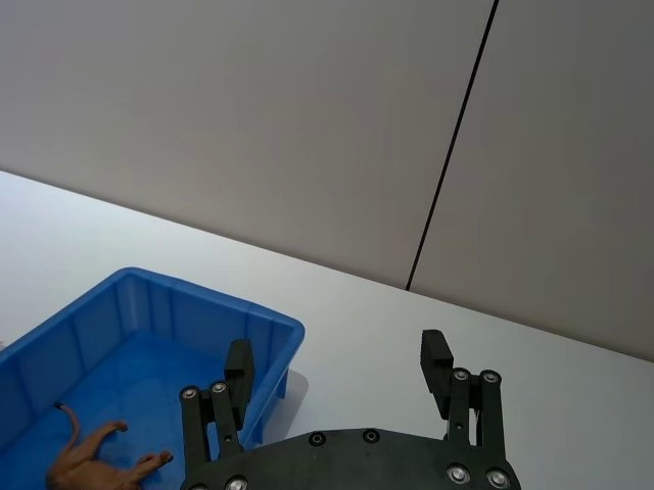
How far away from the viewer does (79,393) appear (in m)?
0.324

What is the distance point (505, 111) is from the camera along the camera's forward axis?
408 mm

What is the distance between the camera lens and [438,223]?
483mm

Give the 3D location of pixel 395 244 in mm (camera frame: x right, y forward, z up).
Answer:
(90, 513, 1)

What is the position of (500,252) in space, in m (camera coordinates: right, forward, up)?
(0.208, 0.476, -0.008)

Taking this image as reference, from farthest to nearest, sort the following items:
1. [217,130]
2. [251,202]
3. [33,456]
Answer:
1. [251,202]
2. [217,130]
3. [33,456]

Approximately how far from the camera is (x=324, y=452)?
112 mm

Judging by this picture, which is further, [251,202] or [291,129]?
[251,202]

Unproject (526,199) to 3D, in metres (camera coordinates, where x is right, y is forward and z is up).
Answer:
(0.221, 0.439, 0.051)

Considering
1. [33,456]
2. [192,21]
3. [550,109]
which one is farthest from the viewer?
[192,21]

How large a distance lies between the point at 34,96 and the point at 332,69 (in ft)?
1.400

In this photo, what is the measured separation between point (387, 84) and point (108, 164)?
1.338 ft

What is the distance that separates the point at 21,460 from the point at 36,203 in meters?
0.403

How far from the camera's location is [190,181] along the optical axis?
1.806 feet

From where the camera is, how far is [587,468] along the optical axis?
341 millimetres

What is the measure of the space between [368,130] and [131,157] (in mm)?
336

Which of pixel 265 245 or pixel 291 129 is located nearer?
pixel 291 129

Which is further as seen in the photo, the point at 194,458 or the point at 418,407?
the point at 418,407

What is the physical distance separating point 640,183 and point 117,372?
528 mm

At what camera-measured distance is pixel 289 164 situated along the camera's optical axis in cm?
50.2

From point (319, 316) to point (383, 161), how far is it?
19.4cm

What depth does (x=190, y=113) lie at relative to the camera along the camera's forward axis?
507 millimetres

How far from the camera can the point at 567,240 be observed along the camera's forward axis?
0.445 meters
